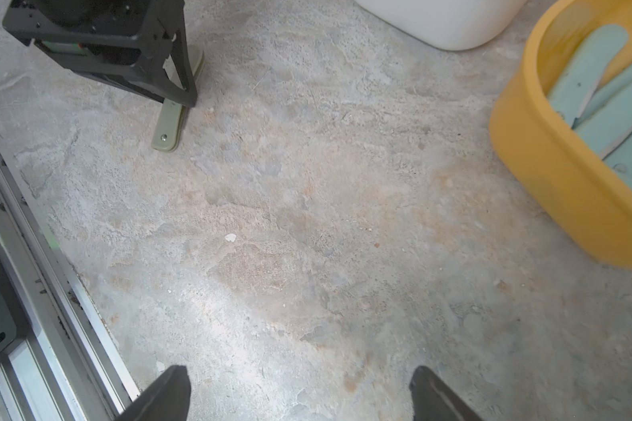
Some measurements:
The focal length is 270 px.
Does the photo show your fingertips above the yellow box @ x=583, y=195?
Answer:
no
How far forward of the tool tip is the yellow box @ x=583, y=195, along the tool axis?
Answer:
7.8 centimeters
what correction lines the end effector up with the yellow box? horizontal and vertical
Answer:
right by 15.8 centimeters; up by 3.4 centimeters
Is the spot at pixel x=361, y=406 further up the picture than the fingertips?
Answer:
no
